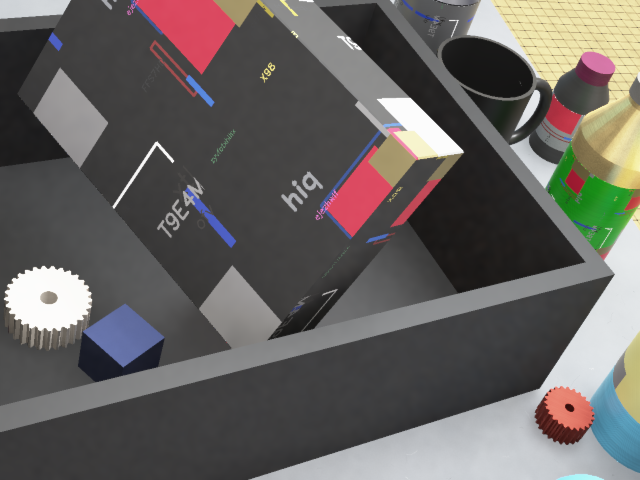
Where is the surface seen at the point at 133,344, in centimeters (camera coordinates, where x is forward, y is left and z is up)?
(62.5, 11.1, -6.2)

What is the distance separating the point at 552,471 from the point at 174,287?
0.277 metres

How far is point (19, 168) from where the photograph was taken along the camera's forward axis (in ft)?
2.462

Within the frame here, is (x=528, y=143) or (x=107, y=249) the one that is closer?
(x=107, y=249)

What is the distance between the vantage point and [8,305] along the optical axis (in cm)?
64.1

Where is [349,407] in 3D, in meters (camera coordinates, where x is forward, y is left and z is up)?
(0.615, -0.017, -0.098)

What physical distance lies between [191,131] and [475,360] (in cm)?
22.4

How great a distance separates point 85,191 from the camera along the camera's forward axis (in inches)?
29.56

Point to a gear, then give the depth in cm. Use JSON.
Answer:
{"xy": [564, 415], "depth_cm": 69.6}

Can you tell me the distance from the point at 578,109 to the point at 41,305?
1.551ft

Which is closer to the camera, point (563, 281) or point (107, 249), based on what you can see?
point (563, 281)

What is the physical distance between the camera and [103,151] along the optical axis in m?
0.616

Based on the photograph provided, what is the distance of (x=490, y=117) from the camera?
794 mm

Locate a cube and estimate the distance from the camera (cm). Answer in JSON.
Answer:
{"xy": [119, 346], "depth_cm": 62.2}

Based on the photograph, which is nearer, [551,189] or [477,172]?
[477,172]

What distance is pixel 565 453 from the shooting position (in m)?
0.697

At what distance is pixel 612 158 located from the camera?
73.4 cm

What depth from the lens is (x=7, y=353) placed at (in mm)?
640

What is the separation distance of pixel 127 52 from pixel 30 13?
0.326 m
